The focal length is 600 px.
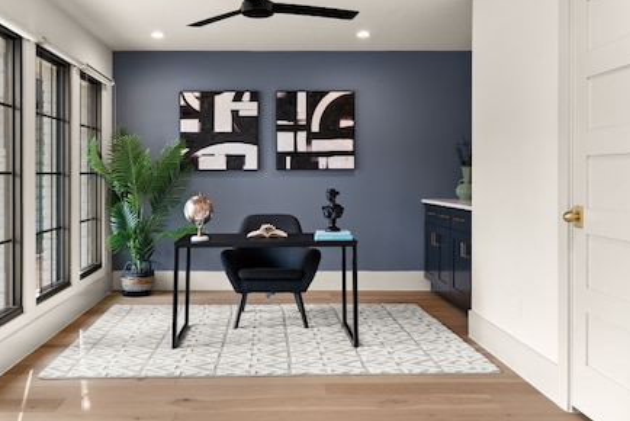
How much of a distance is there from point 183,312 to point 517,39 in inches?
134

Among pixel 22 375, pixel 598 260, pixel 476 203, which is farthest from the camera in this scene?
pixel 476 203

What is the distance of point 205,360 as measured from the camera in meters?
3.79

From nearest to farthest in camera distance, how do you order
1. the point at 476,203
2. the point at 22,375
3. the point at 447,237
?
the point at 22,375 < the point at 476,203 < the point at 447,237

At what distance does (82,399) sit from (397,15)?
365 centimetres

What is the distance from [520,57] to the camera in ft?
11.7

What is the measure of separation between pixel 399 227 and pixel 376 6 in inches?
98.4

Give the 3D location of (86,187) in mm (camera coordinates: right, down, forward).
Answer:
(-2136, -209, 5488)

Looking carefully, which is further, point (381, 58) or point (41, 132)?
point (381, 58)

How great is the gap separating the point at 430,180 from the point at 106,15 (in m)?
3.58

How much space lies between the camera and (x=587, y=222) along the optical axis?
2900 mm

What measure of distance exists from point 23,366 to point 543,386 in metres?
2.99

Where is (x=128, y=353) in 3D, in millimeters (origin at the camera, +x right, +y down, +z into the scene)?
(-1218, 931, 3910)

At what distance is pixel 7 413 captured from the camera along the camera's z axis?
9.53 feet

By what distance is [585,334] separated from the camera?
2.96 meters

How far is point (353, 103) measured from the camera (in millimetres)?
6221

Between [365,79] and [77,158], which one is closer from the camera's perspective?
[77,158]

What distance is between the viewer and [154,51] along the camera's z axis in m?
6.04

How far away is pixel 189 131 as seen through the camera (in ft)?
20.0

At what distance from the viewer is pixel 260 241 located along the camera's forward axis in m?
4.16

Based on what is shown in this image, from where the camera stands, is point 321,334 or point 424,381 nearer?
point 424,381

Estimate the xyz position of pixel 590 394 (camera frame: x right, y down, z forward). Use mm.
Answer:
(1251, 835, 2927)

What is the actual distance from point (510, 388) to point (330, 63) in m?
3.85
